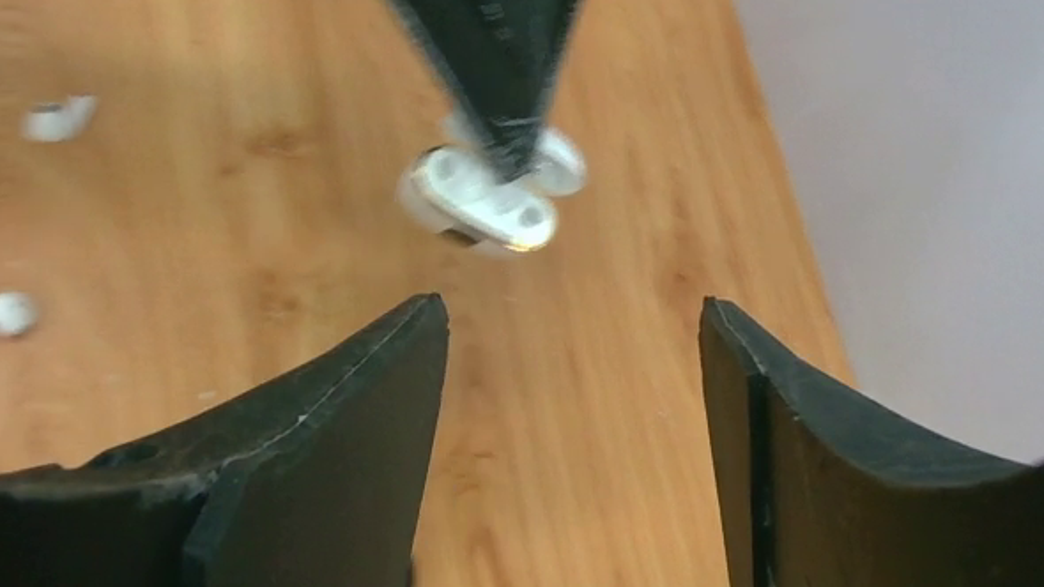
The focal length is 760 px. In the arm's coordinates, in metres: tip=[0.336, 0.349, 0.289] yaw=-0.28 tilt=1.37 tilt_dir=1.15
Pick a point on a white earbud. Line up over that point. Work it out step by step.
White earbud: pixel (0, 317)
Going straight down, the gripper lands at: (266, 476)
Offset right in the picture ≈ -0.118 m
Offset up in the picture ≈ 0.056 m
Picture right, in the arm's axes = (cos(yaw), sin(yaw)) = (cos(-0.28), sin(-0.28)) = (0.961, -0.276)
Picture up, in the arm's axes = (-sin(yaw), cos(yaw)) = (0.276, 0.961)
Move = offset right × picture right + offset up × picture up = -0.118 × (0.961, -0.276) + 0.056 × (0.276, 0.961) = (-0.098, 0.086) m
New position = tip + move = (0.336, 0.349) + (-0.098, 0.086) = (0.238, 0.435) m
Length of the move = √((-0.098)² + 0.086²) = 0.130 m
Lined up before moving (within 0.02 m)? 0.130 ≥ 0.02, so no
